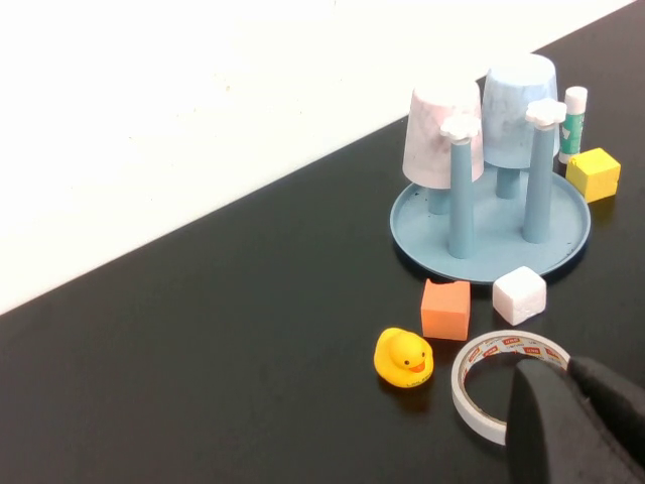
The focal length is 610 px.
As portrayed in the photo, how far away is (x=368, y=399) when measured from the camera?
0.475 metres

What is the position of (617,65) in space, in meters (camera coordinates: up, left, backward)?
(0.245, -0.391, -0.828)

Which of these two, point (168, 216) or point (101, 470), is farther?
point (168, 216)

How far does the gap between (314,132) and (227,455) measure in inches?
15.75

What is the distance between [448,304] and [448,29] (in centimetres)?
42.6

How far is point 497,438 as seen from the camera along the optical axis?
432 mm

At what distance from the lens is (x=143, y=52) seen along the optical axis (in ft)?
1.848

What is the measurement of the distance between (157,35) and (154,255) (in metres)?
0.220

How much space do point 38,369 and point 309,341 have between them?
24.1cm

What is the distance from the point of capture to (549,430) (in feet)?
0.290

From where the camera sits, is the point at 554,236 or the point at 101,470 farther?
the point at 554,236

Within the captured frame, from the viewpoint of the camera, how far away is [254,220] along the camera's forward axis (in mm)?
671

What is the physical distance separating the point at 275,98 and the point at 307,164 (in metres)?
0.100

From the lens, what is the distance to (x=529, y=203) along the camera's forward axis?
1.849 ft

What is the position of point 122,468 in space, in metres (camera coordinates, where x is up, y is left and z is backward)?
(-0.164, 0.150, -0.459)

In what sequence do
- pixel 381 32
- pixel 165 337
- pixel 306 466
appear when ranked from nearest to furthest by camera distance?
pixel 306 466 < pixel 165 337 < pixel 381 32

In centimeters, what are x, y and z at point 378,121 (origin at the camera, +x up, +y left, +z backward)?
(16.0, -6.8, -77.6)

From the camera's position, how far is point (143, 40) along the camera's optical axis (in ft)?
1.829

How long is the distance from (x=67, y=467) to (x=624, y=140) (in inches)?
25.32

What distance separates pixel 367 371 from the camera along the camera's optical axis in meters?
0.496

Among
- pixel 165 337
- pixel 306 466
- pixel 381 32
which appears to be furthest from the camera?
pixel 381 32

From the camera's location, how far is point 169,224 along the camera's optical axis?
66.9 centimetres
